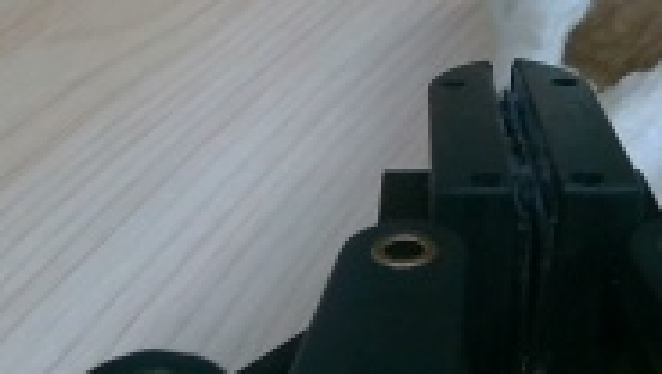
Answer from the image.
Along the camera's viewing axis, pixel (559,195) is 78 mm out.
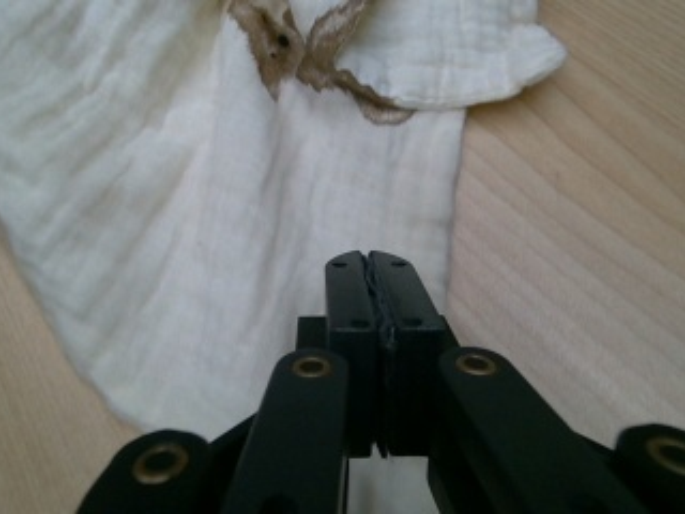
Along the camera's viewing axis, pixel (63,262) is 135 mm out.
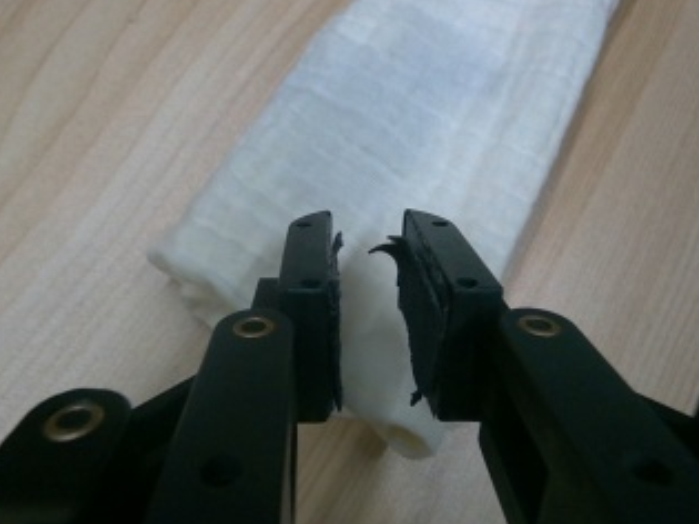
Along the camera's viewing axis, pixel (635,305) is 141 mm out.
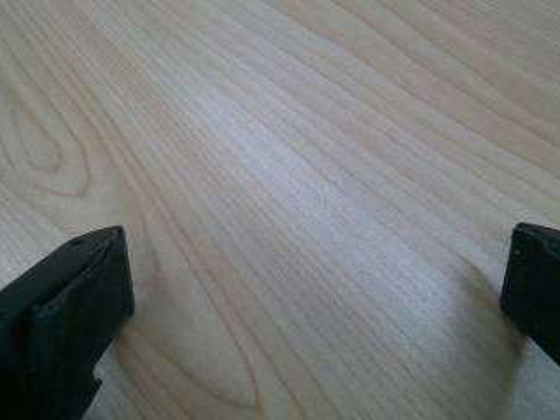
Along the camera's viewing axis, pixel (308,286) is 98 mm out.
